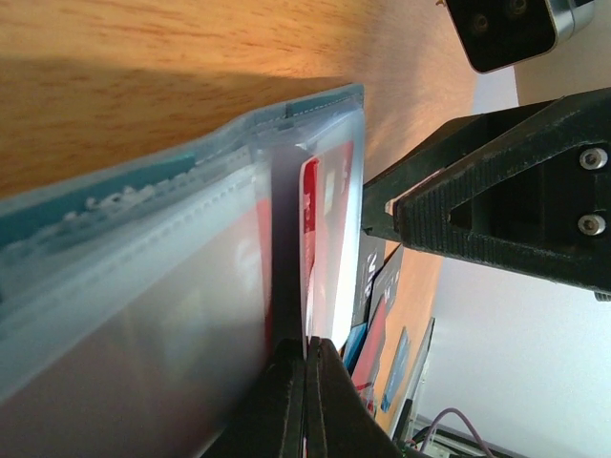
(1) Give me the direct distance from the spot at (160, 200) to the spot at (179, 132). In cm, please. Answer in JSON.
Solution: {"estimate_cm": 1.3}
(2) Distance of the spot at (39, 438) relative to the spot at (437, 436)? In cm, please. Answer in JSON.
Solution: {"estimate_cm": 90.3}
(3) Estimate depth: the spot at (160, 200). In cm, please. Answer in JSON.
Solution: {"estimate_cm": 6.5}
(4) How far away from the viewer does the spot at (437, 436) sit? In cm, please. Answer in JSON.
Solution: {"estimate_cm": 78.5}
(5) Which has the lower depth value, the spot at (473, 159) or the spot at (265, 30)? Answer in JSON.
Solution: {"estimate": "spot at (265, 30)"}
(6) How far does the camera sit from the spot at (39, 438)? In cm, please. Answer in JSON.
Solution: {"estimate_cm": 5.2}
(7) how far away is the spot at (179, 132) from the camera in this shot
In cm, please. Answer in JSON.
Solution: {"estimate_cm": 6.7}
(8) Depth estimate for the spot at (529, 330), please. In cm, please. Answer in JSON.
Solution: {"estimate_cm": 66.7}
